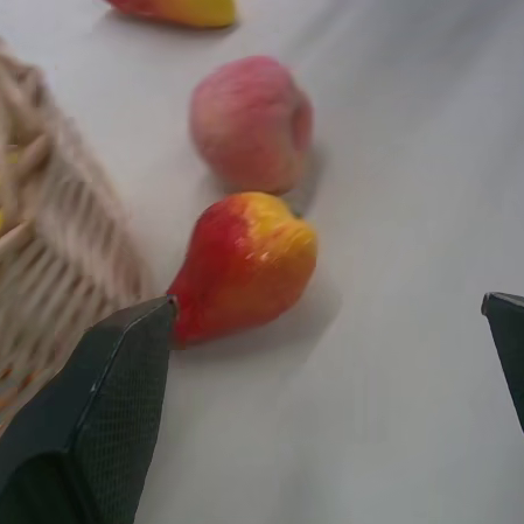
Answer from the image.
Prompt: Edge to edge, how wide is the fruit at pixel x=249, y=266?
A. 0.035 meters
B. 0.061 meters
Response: B. 0.061 meters

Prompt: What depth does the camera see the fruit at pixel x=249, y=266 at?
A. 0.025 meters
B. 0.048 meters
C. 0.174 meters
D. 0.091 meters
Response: C. 0.174 meters

